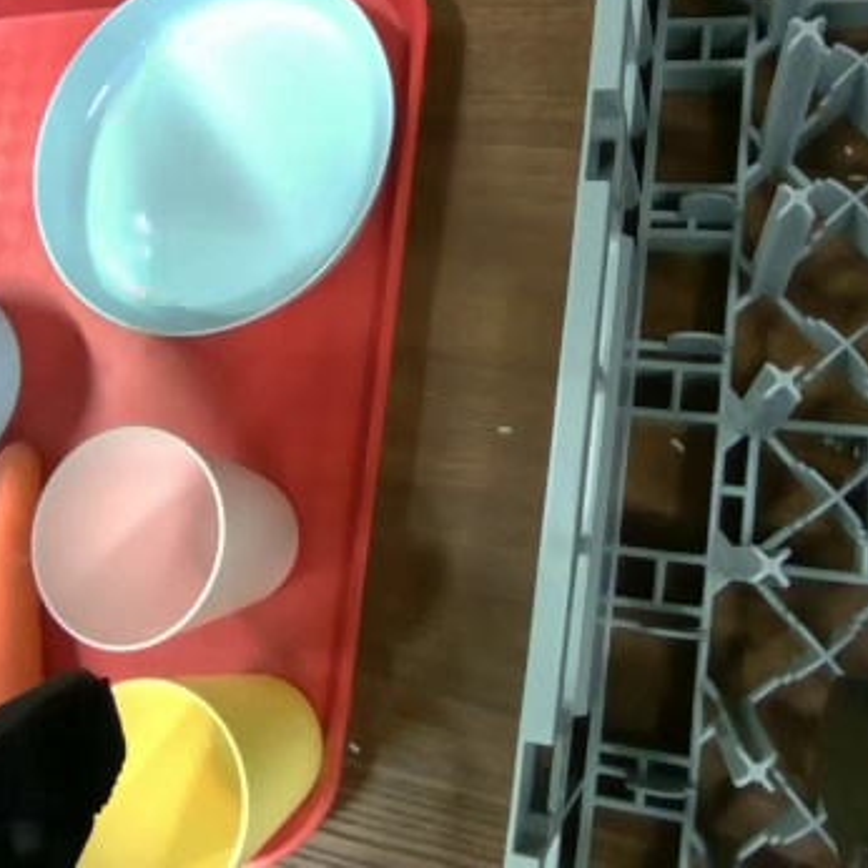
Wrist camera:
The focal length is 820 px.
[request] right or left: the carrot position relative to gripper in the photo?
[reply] left
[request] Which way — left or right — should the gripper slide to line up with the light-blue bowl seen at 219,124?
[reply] left
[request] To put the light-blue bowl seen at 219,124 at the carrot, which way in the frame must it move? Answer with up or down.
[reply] down
